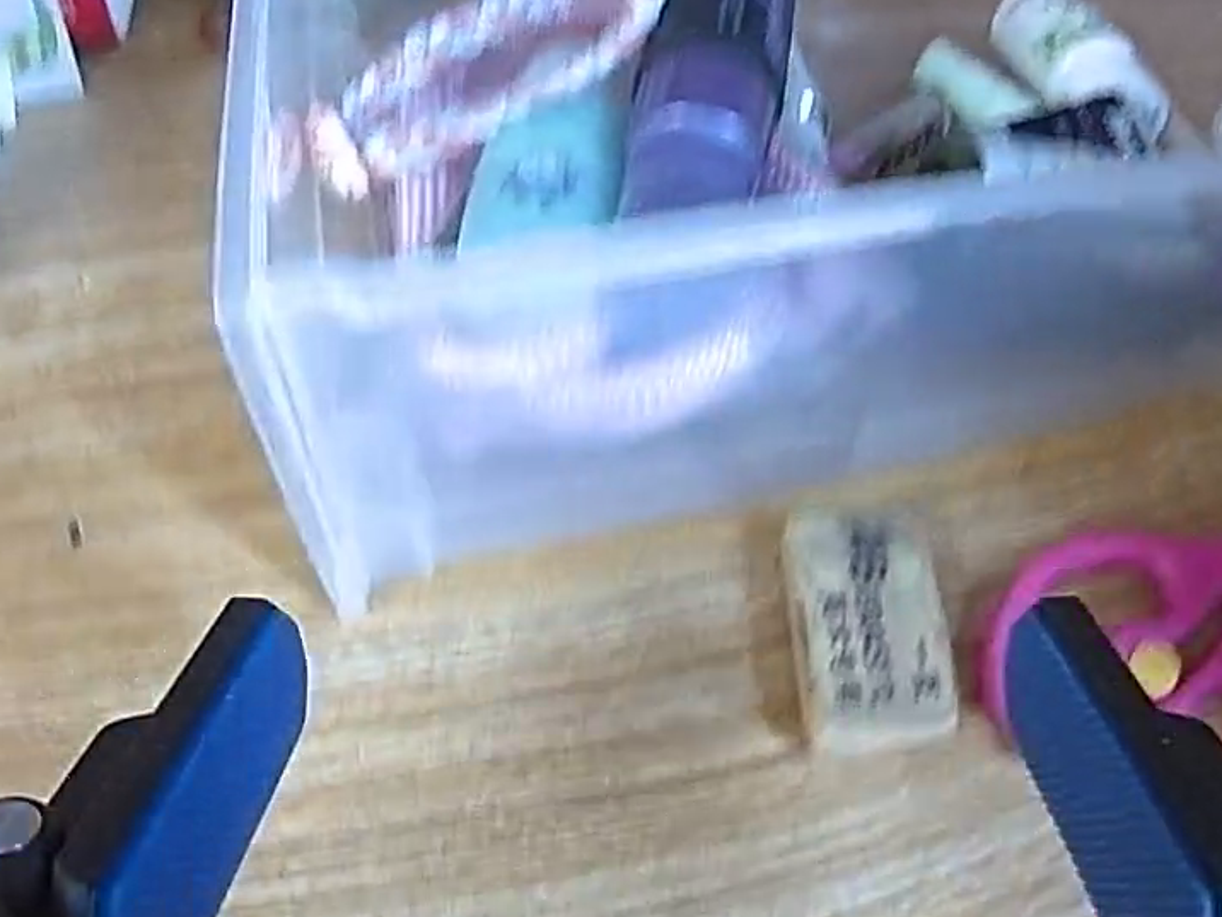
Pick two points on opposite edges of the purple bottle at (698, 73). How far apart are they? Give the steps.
Actual size ~ 2.4 cm
Endpoints: (640, 62), (783, 89)
Apparent size = sqrt((783 - 640)**2 + (89 - 62)**2) = 146 px
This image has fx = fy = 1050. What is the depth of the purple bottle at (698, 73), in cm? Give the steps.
Distance from the camera = focal length * actual size / apparent size = 1050 * 2.4 / 146 = 17.3 cm
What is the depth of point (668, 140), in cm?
15.6
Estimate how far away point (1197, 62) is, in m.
0.278
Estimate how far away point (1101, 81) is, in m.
0.237
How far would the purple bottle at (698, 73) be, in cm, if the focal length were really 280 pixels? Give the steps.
Distance from the camera = focal length * actual size / apparent size = 280 * 2.4 / 146 = 4.6 cm
